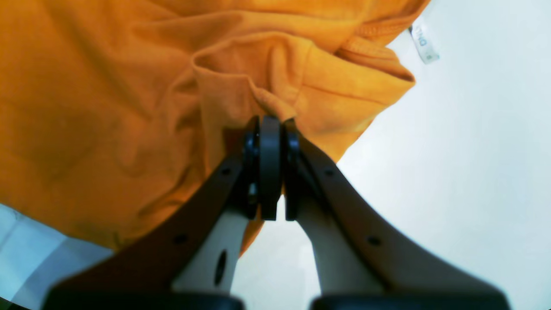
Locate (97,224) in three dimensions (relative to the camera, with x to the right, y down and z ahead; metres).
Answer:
(-0.114, 0.045, 0.151)

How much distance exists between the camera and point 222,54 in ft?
0.427

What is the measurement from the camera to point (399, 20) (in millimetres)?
146

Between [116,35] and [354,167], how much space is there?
17.4 centimetres

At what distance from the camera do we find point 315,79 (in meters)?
0.133

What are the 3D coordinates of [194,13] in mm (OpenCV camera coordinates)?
(-46, -81, 135)

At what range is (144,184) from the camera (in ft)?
0.492

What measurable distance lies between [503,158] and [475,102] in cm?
5.5

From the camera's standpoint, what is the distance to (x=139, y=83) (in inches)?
5.46

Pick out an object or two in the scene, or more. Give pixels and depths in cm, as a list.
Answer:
- white tag (424, 43): 15.9 cm

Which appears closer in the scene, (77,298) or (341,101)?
(77,298)

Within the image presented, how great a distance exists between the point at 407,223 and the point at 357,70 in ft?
0.452

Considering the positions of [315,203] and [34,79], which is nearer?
[315,203]

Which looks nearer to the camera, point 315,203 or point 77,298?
point 77,298

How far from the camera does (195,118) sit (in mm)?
142

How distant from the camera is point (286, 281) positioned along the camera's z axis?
7.92 inches

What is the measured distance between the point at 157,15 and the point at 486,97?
8.95 inches

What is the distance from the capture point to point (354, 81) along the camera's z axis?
0.134 meters
